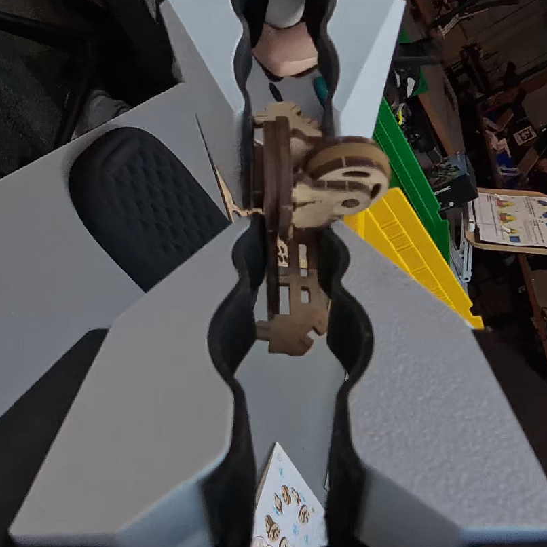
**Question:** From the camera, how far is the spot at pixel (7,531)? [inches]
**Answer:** It's roughly 2.6 in from the lens.

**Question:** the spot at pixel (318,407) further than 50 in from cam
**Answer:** No.

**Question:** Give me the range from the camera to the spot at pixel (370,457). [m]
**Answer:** 0.072 m or so.

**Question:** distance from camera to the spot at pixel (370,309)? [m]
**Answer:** The camera is 0.099 m from the spot at pixel (370,309).

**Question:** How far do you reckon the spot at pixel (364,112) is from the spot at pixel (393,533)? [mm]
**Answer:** My estimate is 116 mm.

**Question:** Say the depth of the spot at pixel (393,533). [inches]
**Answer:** The camera is 2.7 in from the spot at pixel (393,533).

